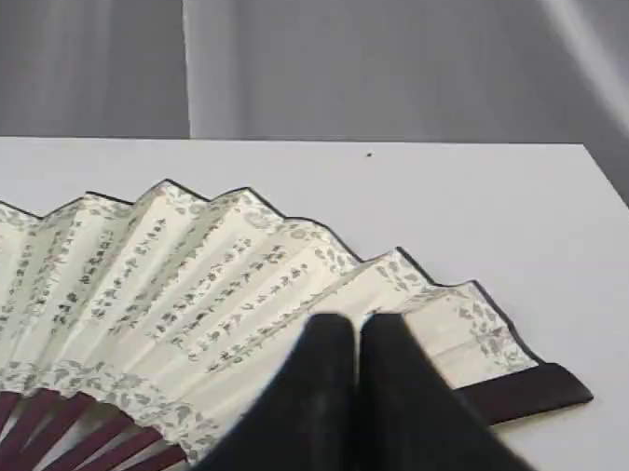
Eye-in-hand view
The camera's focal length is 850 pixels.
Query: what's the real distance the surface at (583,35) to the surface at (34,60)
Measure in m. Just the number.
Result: 0.93
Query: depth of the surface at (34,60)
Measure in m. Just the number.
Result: 1.44
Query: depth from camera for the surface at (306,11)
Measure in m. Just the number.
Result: 1.37
